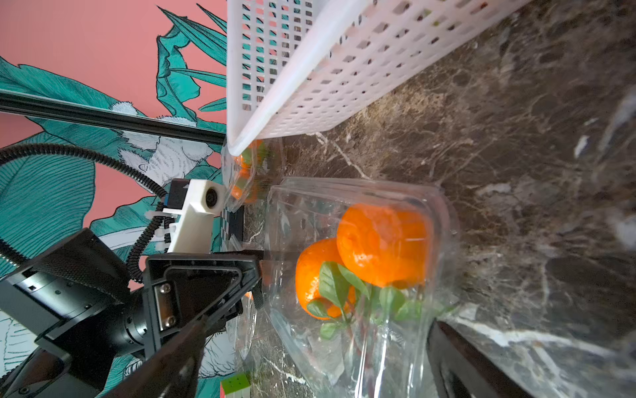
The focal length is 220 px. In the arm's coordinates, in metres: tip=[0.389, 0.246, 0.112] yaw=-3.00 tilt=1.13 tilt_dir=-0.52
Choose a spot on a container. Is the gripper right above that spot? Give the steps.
Container: at (319, 57)
Going straight down, the gripper lands at: (445, 299)
Offset right in the picture ≈ 0.020 m (measured in the arm's xy plane; from this camera angle, the point appears left of the landing spot)
Offset up in the picture ≈ 0.101 m
Picture right, in the arm's axes = (cos(yaw), sin(yaw)) = (cos(-3.00), sin(-3.00)) = (-0.990, -0.141)
Picture up, in the arm's axes = (-sin(yaw), cos(yaw)) = (0.141, -0.990)
Move = offset right * picture right + offset up * picture up = 0.020 * (-0.990, -0.141) + 0.101 * (0.141, -0.990) = (-0.006, -0.103) m
New position = tip + move = (0.389, 0.246) + (-0.006, -0.103) = (0.383, 0.143) m
Length of the move = sqrt((-0.006)^2 + (-0.103)^2) = 0.103 m
Lined up (within 0.02 m)? 0.103 >= 0.02, so no
